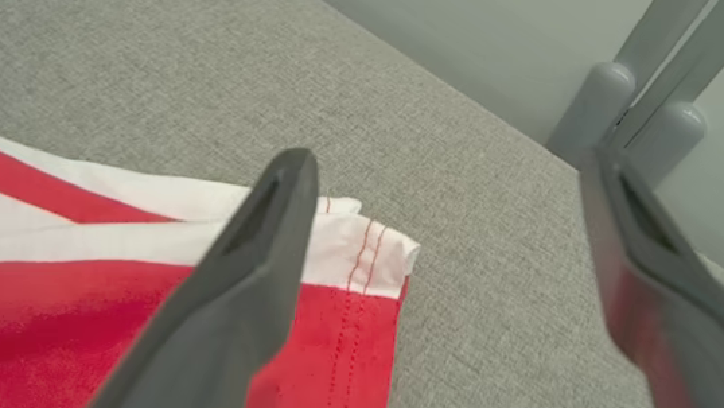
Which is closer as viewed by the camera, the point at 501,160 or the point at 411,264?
the point at 411,264

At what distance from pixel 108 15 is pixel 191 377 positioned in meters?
0.248

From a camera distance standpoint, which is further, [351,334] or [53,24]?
[53,24]

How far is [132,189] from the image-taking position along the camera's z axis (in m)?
0.234

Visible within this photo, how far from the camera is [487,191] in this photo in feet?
0.914

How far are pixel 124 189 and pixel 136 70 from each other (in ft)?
0.200

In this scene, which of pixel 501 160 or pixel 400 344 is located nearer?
pixel 400 344

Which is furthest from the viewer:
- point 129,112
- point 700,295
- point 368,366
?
point 129,112

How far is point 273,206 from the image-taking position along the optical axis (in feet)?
0.312

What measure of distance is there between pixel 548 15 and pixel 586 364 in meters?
0.367

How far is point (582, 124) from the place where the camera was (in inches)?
22.88

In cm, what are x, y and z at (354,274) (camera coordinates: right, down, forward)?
(-0.2, 2.2, 22.0)

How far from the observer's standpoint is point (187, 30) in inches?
11.46

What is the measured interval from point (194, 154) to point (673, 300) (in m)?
0.202

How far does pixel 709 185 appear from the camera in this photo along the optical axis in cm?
55.3

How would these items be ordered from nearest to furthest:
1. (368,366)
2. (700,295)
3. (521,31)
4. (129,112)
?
(700,295) < (368,366) < (129,112) < (521,31)

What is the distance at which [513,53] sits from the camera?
577 millimetres

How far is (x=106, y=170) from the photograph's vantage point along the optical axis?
0.239 m

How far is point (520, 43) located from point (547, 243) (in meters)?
0.340

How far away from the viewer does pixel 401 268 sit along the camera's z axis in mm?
220

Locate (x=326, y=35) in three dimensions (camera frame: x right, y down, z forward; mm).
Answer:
(-17, -80, 313)

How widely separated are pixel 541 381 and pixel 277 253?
0.171 m

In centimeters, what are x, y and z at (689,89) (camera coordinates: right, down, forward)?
(26.1, -8.9, 50.3)
